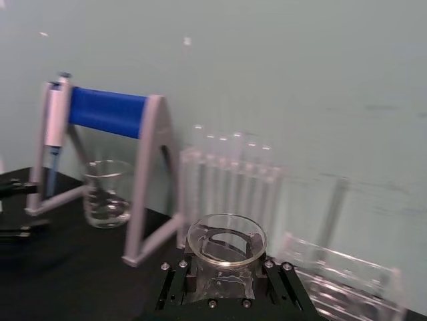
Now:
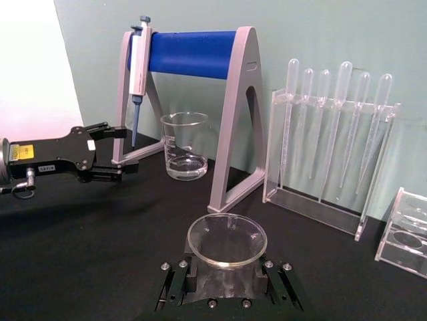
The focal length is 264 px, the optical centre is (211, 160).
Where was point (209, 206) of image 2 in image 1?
[123, 257]
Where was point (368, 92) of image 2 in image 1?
[258, 157]
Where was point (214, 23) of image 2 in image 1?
[135, 81]
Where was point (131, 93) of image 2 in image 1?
[48, 144]
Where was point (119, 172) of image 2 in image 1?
[27, 234]
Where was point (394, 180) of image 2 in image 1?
[284, 225]
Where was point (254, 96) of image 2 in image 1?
[168, 153]
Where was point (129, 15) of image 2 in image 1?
[52, 61]
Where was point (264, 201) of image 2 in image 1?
[179, 247]
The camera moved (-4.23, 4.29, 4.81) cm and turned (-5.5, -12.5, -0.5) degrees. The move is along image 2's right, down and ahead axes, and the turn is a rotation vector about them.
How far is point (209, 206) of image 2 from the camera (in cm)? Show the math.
In image 1: (123, 257)
Lens distortion: small
Corrected for the turn = (123, 257) rotated by (5.5, 12.5, 0.5) degrees = (185, 225)
Shift in x = 185 − 209 = -24 px
Pixels from centre = 185 − 211 = -26 px
Depth = (focal length × move right − pixels from centre × move ahead) ÷ shift = (264 × (-4.23) − (-26) × 4.81) ÷ (-24) = (-1116.72 − (-125.06)) ÷ (-24) = -991.66 ÷ (-24) = 41.3 cm
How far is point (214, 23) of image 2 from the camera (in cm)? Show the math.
In image 1: (135, 81)
Lens distortion: small
Corrected for the turn = (135, 81) rotated by (5.5, 12.5, 0.5) degrees = (194, 56)
Shift in y = 56 − 23 = 33 px
Pixels from centre = 56 − 160 = -104 px
Depth = (focal length × move down − pixels from centre × move ahead) ÷ shift = (264 × 4.29 − (-104) × 4.81) ÷ 33 = (1132.56 − (-500.24)) ÷ 33 = 1632.8 ÷ 33 = 49.5 cm
